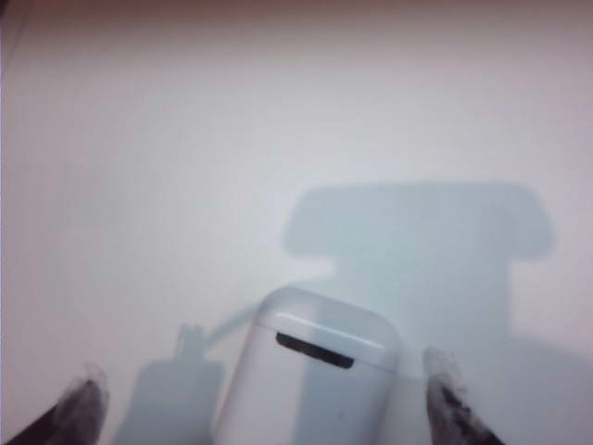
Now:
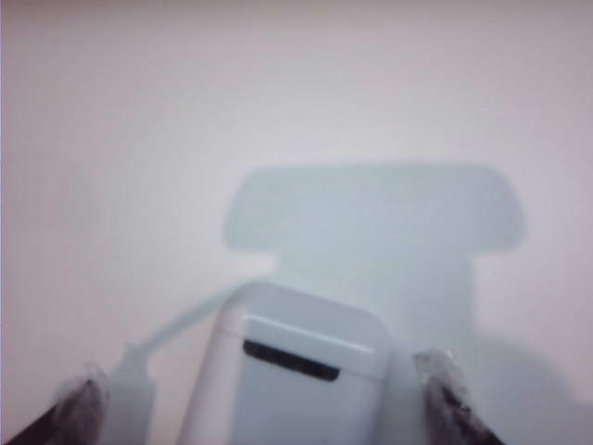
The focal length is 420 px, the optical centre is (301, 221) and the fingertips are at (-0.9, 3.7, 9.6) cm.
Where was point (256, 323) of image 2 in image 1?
[286, 319]
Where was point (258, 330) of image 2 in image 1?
[288, 325]
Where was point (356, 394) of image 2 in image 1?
[366, 380]
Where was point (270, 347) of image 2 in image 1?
[297, 339]
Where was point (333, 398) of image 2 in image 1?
[347, 382]
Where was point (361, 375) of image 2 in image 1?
[372, 364]
